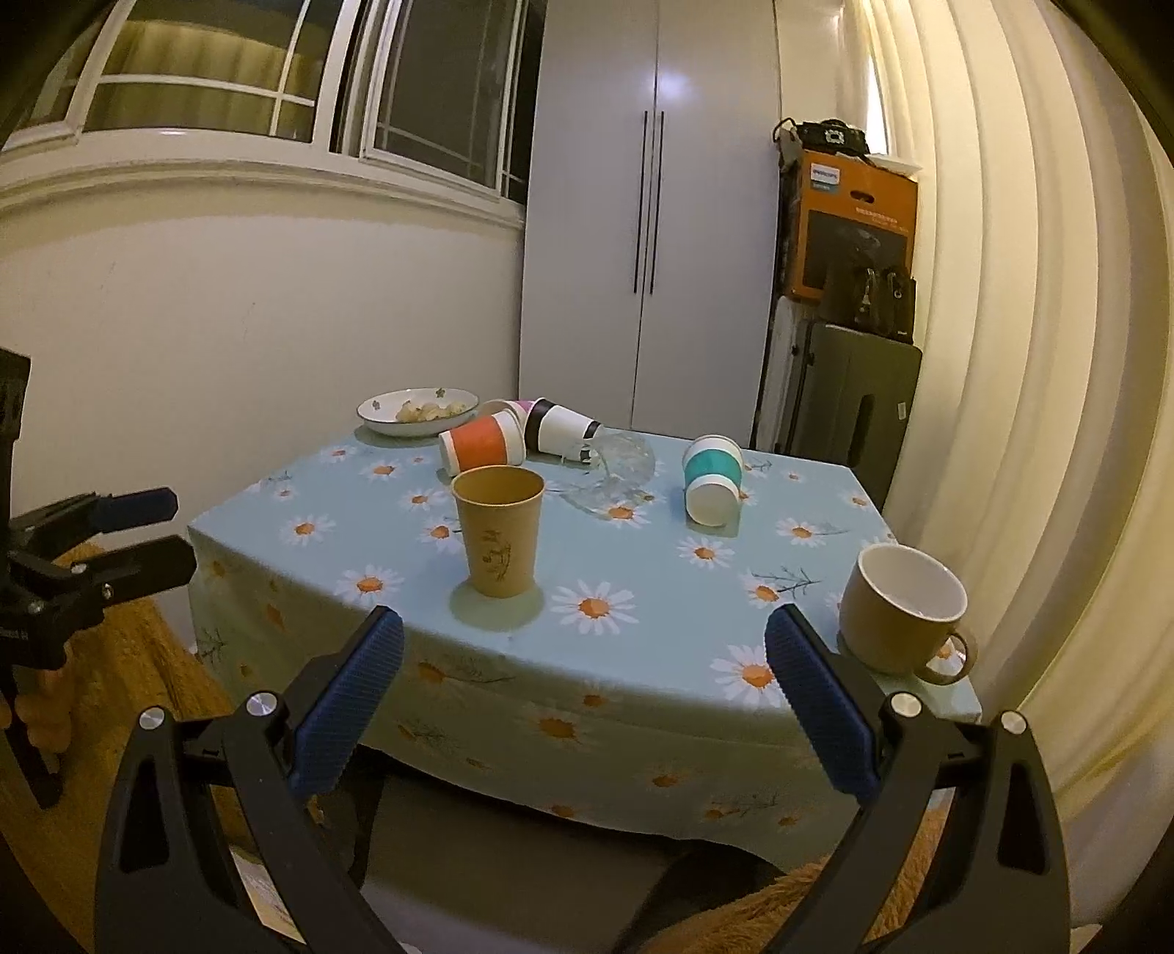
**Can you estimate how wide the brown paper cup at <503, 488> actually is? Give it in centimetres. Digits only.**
5.5

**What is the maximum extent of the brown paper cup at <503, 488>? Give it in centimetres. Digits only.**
10.5

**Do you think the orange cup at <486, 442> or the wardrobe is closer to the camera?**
orange cup

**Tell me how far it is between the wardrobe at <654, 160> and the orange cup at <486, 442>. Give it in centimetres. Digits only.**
155.6

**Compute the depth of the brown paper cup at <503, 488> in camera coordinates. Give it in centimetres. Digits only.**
35.6

